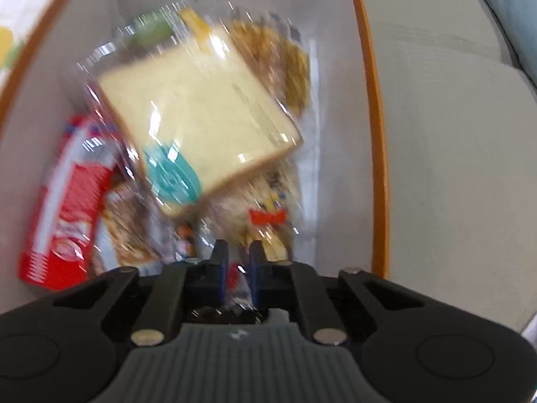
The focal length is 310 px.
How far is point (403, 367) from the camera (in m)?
0.04
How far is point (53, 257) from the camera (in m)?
0.16
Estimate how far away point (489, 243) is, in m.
0.23
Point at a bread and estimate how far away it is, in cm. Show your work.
Pixel: (202, 122)
Opposite edges: (135, 148), (260, 83)
Apparent span = √((260 − 135)² + (148 − 83)²) = 141 px
Actual span ≈ 9.5 cm
Depth = focal length × actual span / apparent span = 310 × 9.5 / 141 = 20.9 cm
